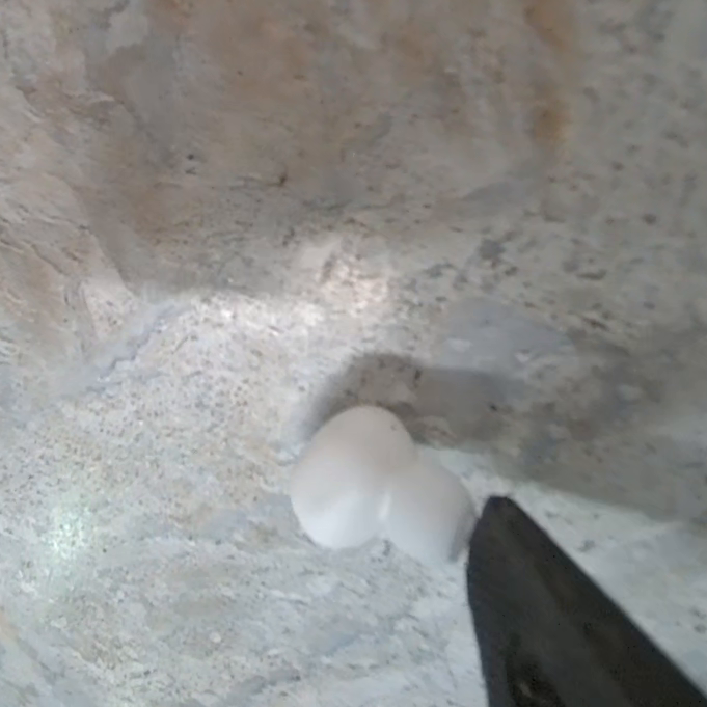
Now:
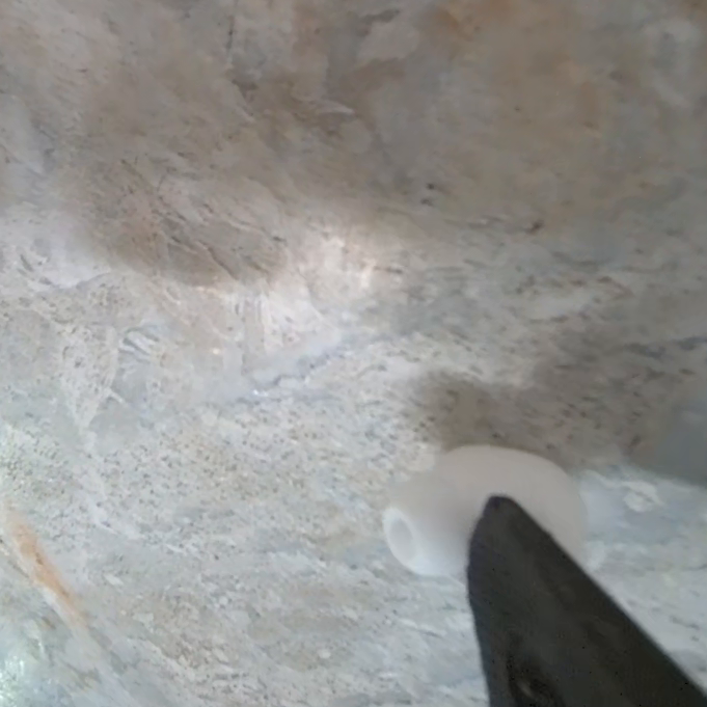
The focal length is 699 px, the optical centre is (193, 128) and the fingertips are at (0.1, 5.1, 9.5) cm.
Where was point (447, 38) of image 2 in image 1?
[170, 19]
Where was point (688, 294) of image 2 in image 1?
[421, 223]
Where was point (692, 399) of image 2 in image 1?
[452, 325]
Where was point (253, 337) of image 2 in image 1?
[86, 326]
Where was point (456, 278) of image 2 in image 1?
[232, 240]
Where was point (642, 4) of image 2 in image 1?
out of view
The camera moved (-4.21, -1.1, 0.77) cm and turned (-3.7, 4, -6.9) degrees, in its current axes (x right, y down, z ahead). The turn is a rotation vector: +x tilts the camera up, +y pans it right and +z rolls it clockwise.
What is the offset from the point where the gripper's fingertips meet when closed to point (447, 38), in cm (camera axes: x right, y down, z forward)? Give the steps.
Match in image 1: (170, 19)
Lens distortion: small
With the camera's turn undone = (170, 19) rotated by (3.7, -4, 6.9) degrees = (137, -33)
Disparity in x = 137 - 447 = -310 px
Pixels from centre = 137 - 193 = -56 px
Depth = (focal length * move right - pixels from centre * move ahead) / disparity = (699 * (-4.21) - (-56) * 0.77) / (-310) = (-2942.79 - (-43.12)) / (-310) = -2899.67 / (-310) = 9.4 cm
Right of the camera = (x - centre x) * depth / focal length = (447 - 193) * 9.4 / 699 = 3.4 cm
Down from the camera = (y - centre y) * depth / focal length = (38 - 128) * 9.4 / 699 = -1.2 cm
Offset = (right, down, depth) - fingertips = (3.4, -1.2, 9.4) - (0.1, 5.1, 9.5) = (3.3, -6.3, -0.1) cm
Between the fingers? no
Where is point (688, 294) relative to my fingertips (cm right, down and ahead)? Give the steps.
Match in image 1: (421, 223)
Lens distortion: small
With the camera's turn undone = (421, 223) rotated by (3.7, -4, 6.9) degrees = (357, 199)
Disparity in x = 357 - 688 = -331 px
Pixels from centre = 357 - 193 = 164 px
Depth = (focal length * move right - pixels from centre * move ahead) / disparity = (699 * (-4.21) - 164 * 0.77) / (-331) = (-2942.79 - 126.28) / (-331) = -3069.07 / (-331) = 9.3 cm
Right of the camera ≈ 6.6 cm
Down from the camera ≈ 2.0 cm
Offset = (right, down, depth) - fingertips = (6.6, 2.0, 9.3) - (0.1, 5.1, 9.5) = (6.5, -3.1, -0.2) cm
Between the fingers? no
